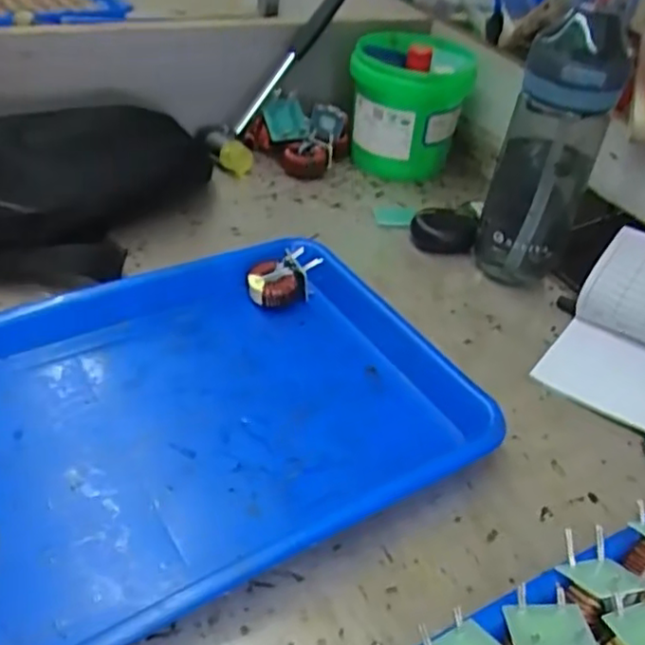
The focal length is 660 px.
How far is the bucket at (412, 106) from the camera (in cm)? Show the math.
Endpoints: (411, 32), (411, 181)
Actual size ≈ 16.2 cm
Size in pixels = 181 - 32 = 149 px
Depth = focal length × actual size / size in pixels = 660 × 16.2 / 149 = 71.8 cm
